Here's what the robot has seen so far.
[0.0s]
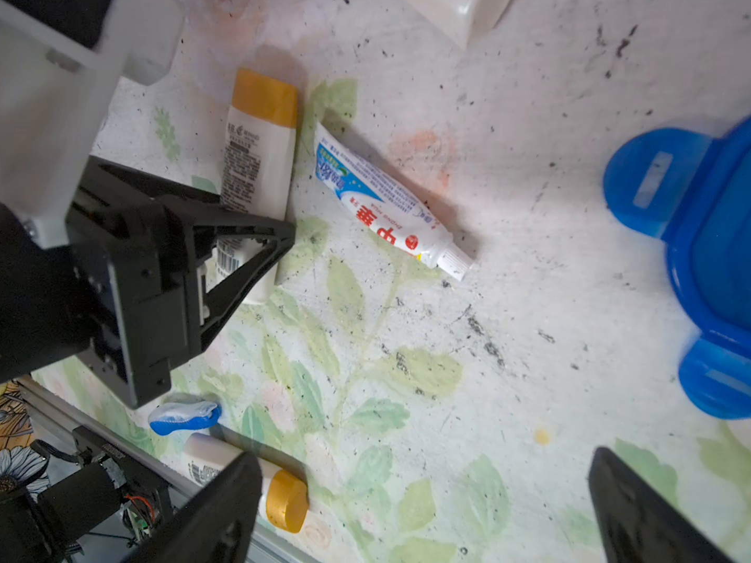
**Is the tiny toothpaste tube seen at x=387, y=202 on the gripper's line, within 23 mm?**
no

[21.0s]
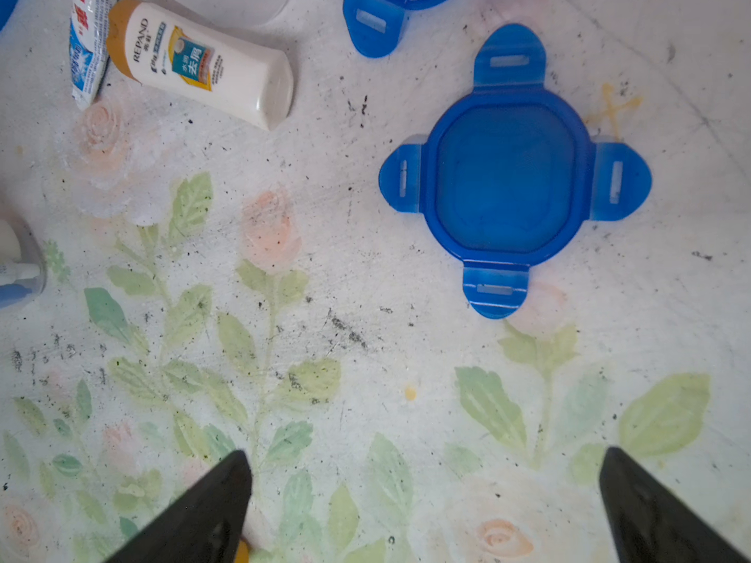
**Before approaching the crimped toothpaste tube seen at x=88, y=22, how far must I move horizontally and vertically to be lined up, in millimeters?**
left 217 mm and up 116 mm

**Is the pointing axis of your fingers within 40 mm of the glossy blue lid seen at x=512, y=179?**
no

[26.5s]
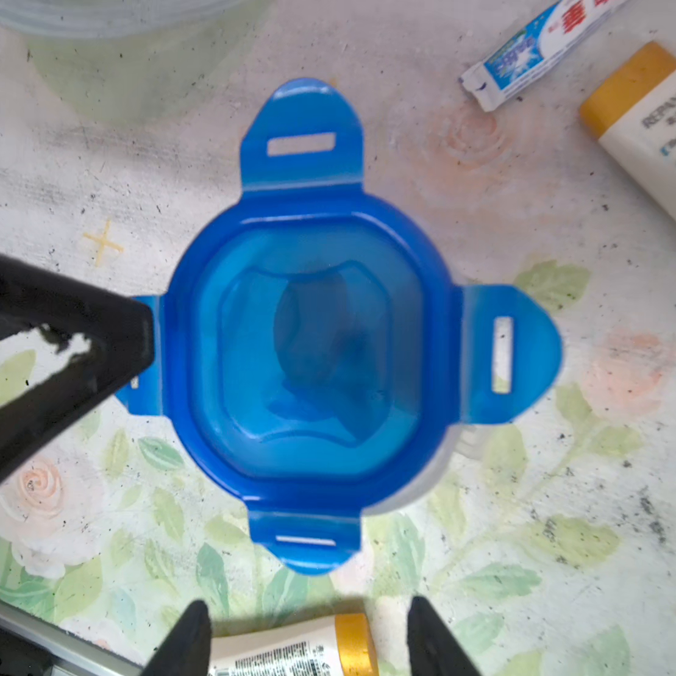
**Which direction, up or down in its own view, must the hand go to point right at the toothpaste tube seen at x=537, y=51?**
up

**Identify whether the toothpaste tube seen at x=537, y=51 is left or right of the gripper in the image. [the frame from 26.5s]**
right

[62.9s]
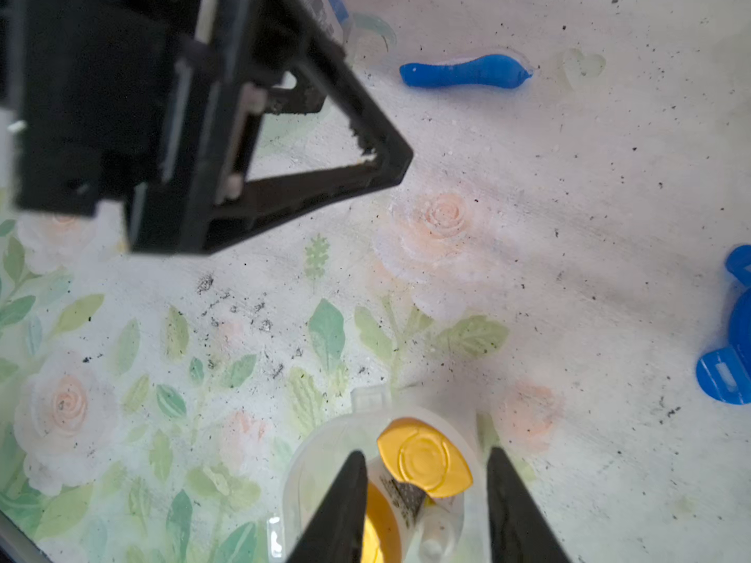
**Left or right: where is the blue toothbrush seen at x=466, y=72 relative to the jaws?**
right

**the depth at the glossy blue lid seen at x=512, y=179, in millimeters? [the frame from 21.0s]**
178 mm

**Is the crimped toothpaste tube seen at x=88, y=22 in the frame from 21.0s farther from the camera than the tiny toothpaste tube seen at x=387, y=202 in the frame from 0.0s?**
yes

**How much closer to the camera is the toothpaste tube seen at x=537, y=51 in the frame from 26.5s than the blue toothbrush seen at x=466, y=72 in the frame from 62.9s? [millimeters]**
70 mm

